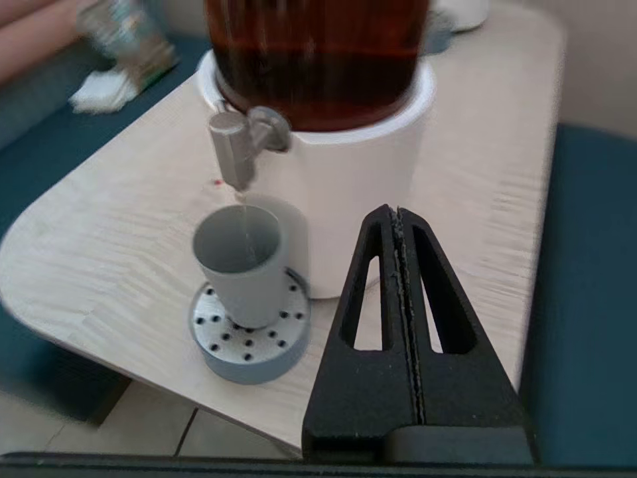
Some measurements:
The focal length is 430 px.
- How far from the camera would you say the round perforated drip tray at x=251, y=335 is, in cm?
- Roughly 42.1 cm
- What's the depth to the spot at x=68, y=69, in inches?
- Roughly 48.9 in
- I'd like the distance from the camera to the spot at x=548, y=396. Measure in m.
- Roughly 0.706 m
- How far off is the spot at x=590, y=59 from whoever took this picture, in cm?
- Roughly 107.8 cm
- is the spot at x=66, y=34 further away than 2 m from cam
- No
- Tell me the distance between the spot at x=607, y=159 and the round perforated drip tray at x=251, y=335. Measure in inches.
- Roughly 43.2 in
